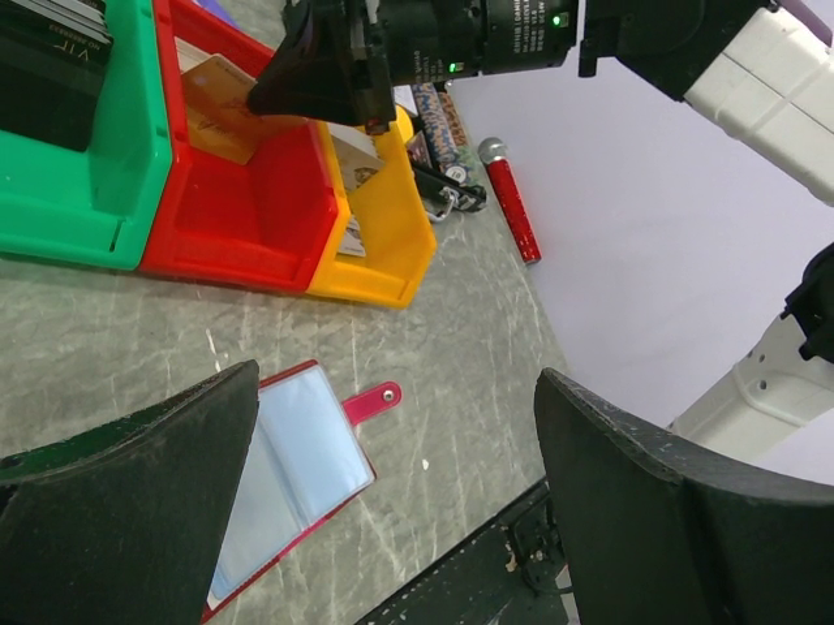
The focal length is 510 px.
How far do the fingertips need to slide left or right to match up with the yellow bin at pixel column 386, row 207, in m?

0.026m left.

